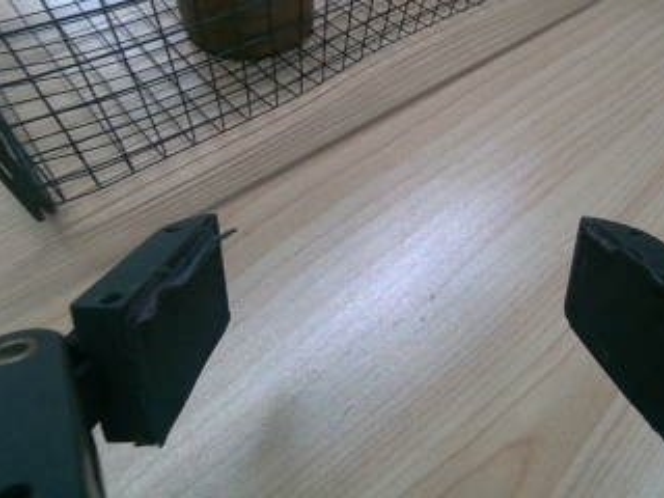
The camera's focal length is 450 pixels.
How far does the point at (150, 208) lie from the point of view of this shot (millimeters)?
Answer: 184 mm.
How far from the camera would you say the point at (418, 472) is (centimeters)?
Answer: 13.2 cm.
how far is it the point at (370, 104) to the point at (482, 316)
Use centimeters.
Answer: 11.5 cm.
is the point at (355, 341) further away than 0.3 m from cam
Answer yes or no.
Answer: No.
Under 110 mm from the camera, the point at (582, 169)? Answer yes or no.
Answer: No.
